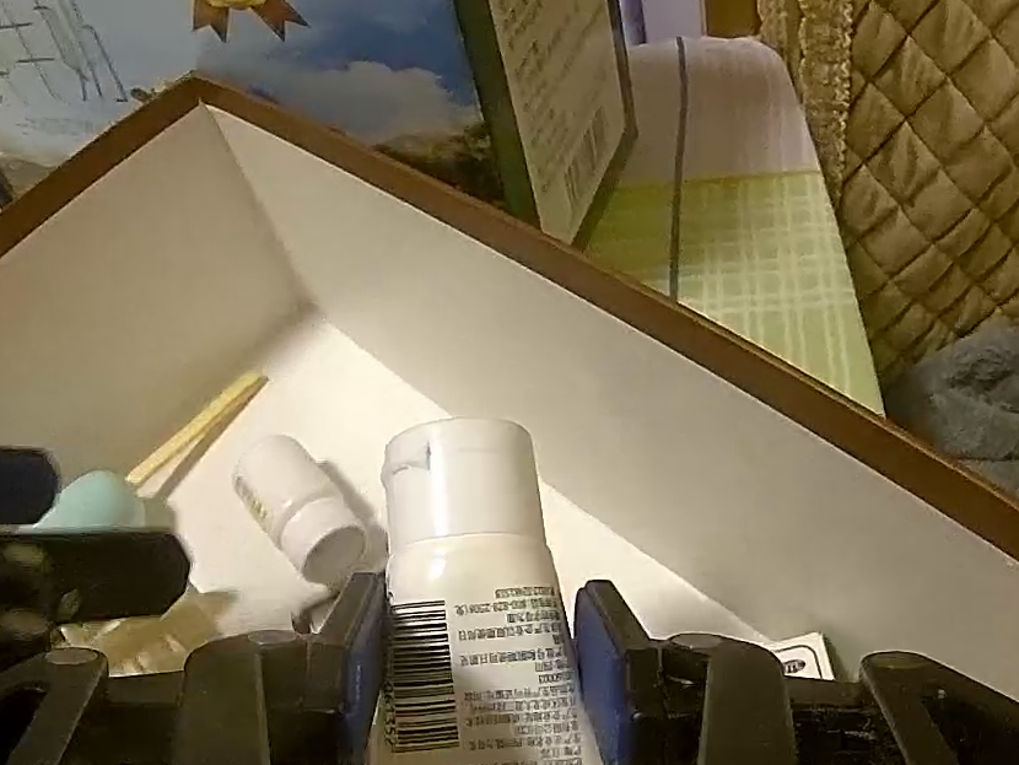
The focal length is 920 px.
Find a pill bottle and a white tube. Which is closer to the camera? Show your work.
Pill bottle: pixel (301, 502), depth ≈ 28.3 cm
White tube: pixel (473, 588), depth ≈ 13.4 cm
Comparison: 13.4 < 28.3
Closer to the camera: white tube
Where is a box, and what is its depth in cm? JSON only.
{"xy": [853, 502], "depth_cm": 16.5}
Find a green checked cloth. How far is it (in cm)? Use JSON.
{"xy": [731, 257], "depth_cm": 34.0}
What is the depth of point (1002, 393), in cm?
44.8
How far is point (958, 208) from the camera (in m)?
0.391
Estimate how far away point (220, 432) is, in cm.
33.6
